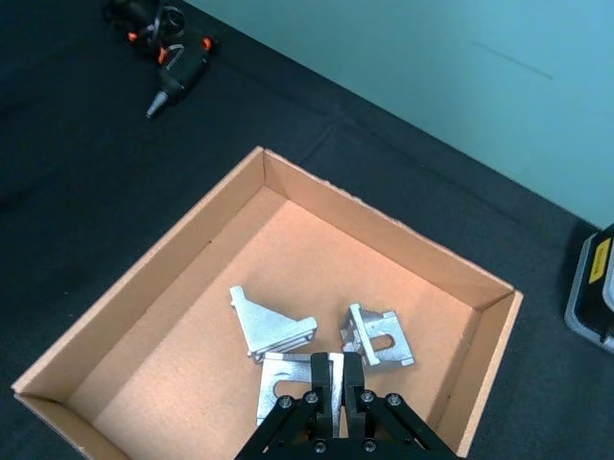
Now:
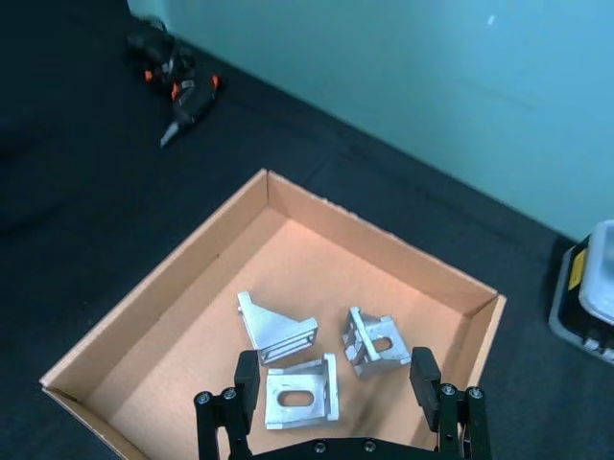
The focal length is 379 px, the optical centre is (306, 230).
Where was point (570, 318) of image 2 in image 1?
[589, 314]
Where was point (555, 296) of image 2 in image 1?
[573, 289]
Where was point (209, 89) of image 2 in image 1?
[200, 52]
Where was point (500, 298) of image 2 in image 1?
[516, 294]
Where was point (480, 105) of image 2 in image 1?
[495, 73]
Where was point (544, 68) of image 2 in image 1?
[570, 31]
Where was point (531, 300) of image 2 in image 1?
[546, 292]
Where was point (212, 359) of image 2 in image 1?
[203, 356]
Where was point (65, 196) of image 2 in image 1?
[43, 174]
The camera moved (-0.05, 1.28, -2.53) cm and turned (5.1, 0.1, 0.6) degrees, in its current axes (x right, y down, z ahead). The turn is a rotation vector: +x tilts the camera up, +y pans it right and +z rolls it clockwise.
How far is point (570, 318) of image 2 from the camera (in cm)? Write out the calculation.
In image 1: (589, 314)
Lens distortion: small
Without the rotation = (589, 314) rotated by (-5.1, -0.1, -0.6) degrees = (596, 347)
Parallax in y = 347 − 318 = 29 px
Pixels from centre = 347 − 230 = 117 px
Depth = (focal length × move down − pixels from centre × move ahead) / parallax = (379 × 1.28 − 117 × (-2.53)) / 29 = (485.12 − (-296.01)) / 29 = 781.13 / 29 = 26.9 cm
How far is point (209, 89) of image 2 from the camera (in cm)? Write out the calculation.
In image 1: (200, 52)
Lens distortion: small
Without the rotation = (200, 52) rotated by (-5.1, -0.1, -0.6) degrees = (202, 93)
Parallax in x = 202 − 209 = -7 px, too small to triangulate
Depth by eye ≈ 39.8 cm
